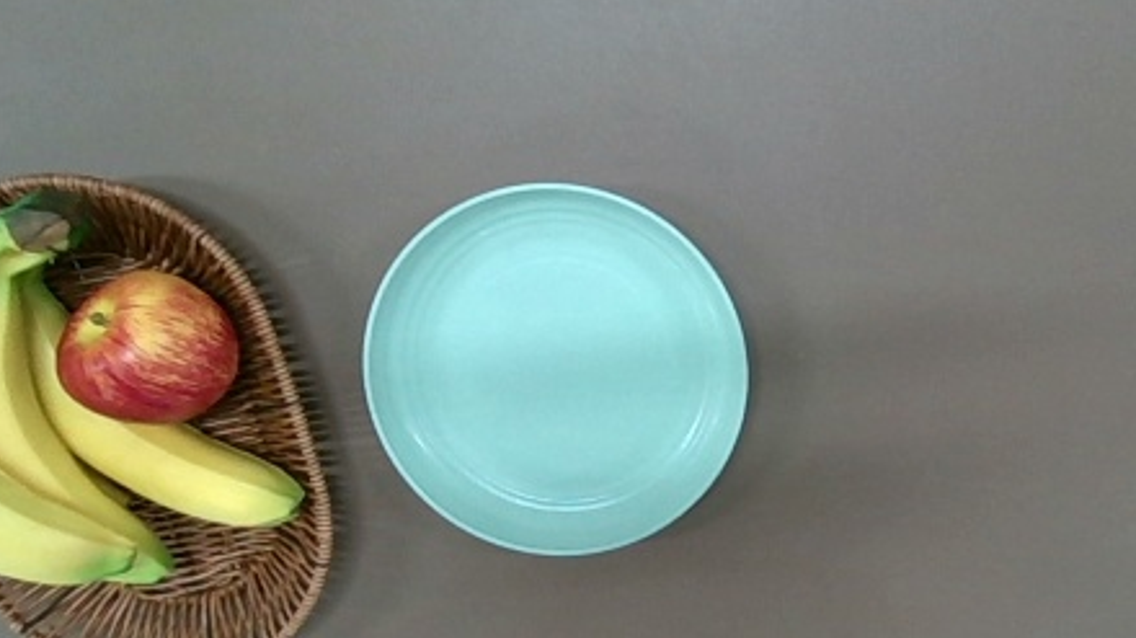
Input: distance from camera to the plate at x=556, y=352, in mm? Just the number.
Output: 534
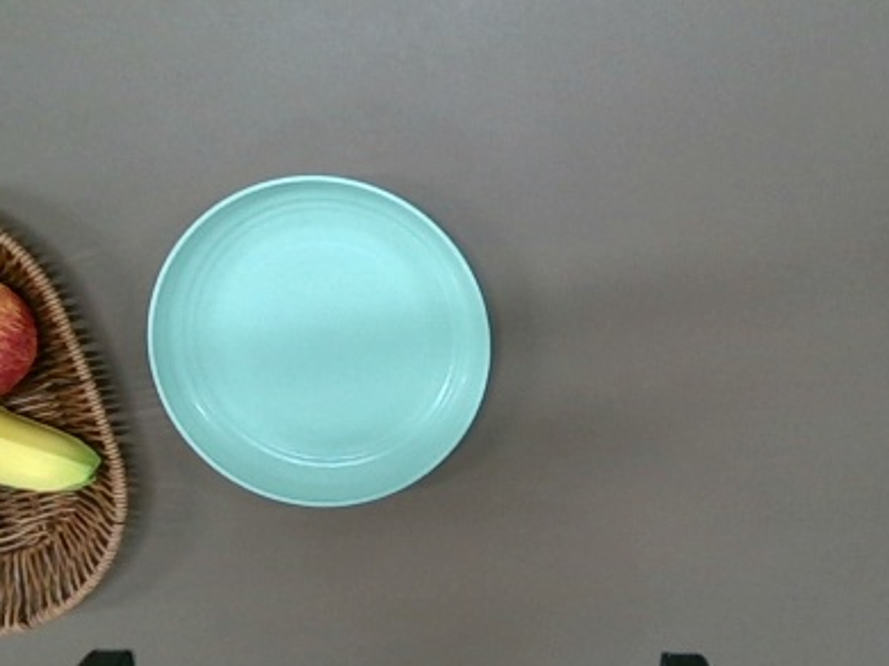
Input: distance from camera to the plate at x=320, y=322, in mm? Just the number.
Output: 529
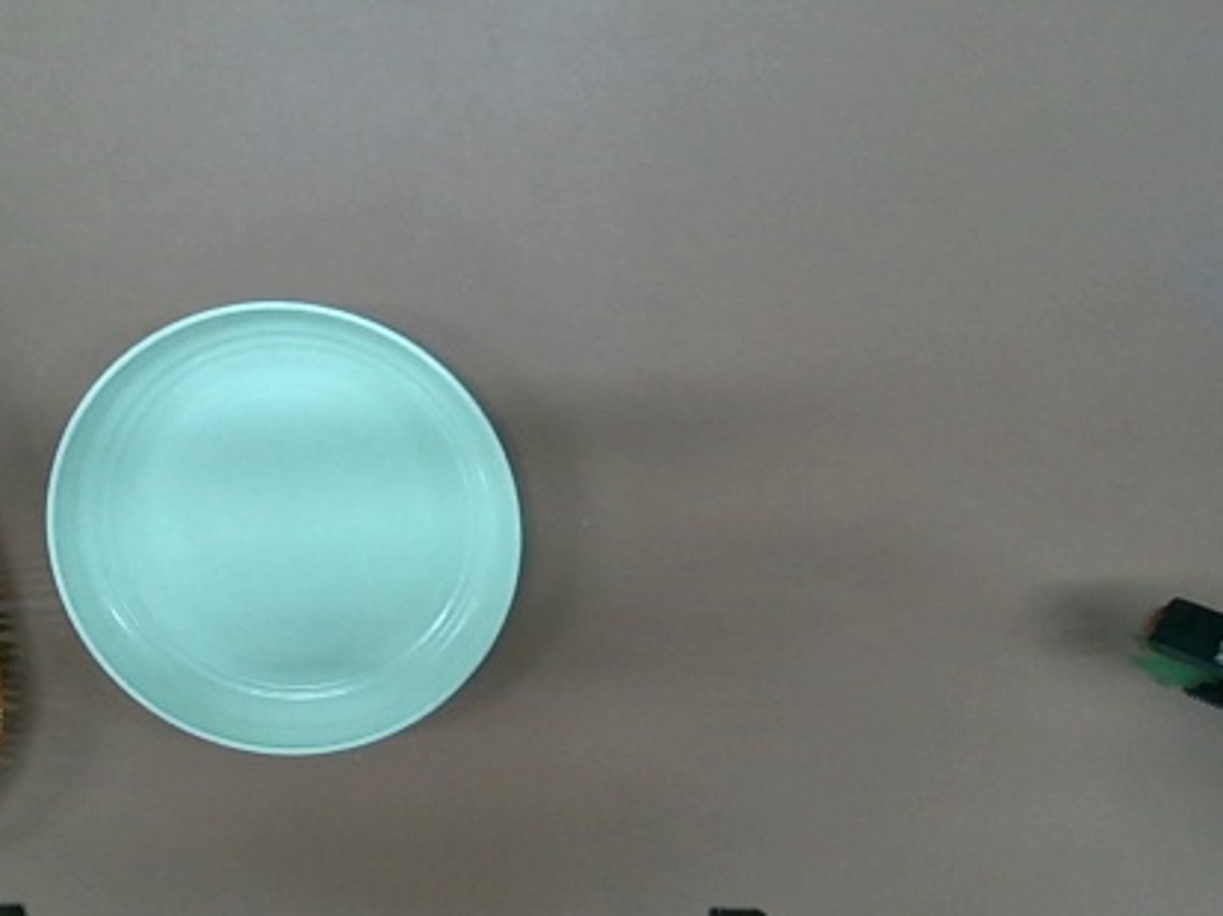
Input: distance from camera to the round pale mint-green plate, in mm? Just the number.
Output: 496
